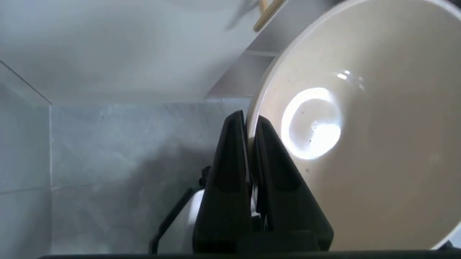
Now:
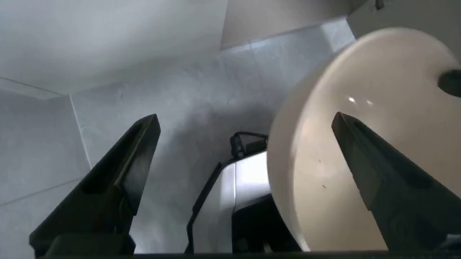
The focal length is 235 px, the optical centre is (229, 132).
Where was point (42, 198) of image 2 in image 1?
[15, 199]
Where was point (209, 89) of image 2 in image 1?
[183, 127]
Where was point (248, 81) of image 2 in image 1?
[215, 127]
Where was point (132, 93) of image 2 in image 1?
[113, 117]
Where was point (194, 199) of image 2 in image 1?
[150, 225]
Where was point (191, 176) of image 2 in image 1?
[152, 202]
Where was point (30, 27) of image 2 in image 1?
[87, 56]
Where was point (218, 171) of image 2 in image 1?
[189, 195]
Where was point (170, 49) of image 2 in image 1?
[168, 90]
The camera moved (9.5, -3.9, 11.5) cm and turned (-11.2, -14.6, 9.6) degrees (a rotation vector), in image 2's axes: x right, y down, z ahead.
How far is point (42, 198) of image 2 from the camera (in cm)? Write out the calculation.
Same point in image 1: (15, 199)
Lens distortion: small
With the camera's turn undone = (15, 199) rotated by (11.2, 14.6, -9.6) degrees = (119, 168)
Parallax in x = 119 − 42 = 77 px
Pixels from centre = 119 − 229 = -110 px
Depth = (focal length × move right − pixels from centre × move ahead) / parallax = (235 × 9.5 − (-110) × 11.5) / 77 = (2232.5 − (-1265)) / 77 = 3497.5 / 77 = 45.4 cm
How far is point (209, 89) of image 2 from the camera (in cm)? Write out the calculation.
Same point in image 1: (183, 127)
Lens distortion: small
With the camera's turn undone = (183, 127) rotated by (11.2, 14.6, -9.6) degrees = (239, 84)
Parallax in x = 239 − 209 = 30 px
Pixels from centre = 239 − 229 = 10 px
Depth = (focal length × move right − pixels from centre × move ahead) / parallax = (235 × 9.5 − 10 × 11.5) / 30 = (2232.5 − 115) / 30 = 2117.5 / 30 = 70.6 cm
